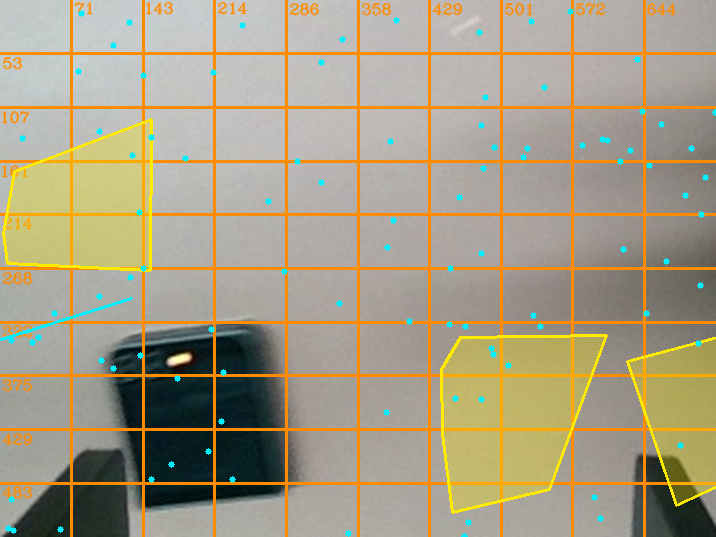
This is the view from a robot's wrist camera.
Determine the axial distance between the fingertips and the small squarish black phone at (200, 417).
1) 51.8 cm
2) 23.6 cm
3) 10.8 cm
2
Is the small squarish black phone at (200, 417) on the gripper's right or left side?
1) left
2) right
1
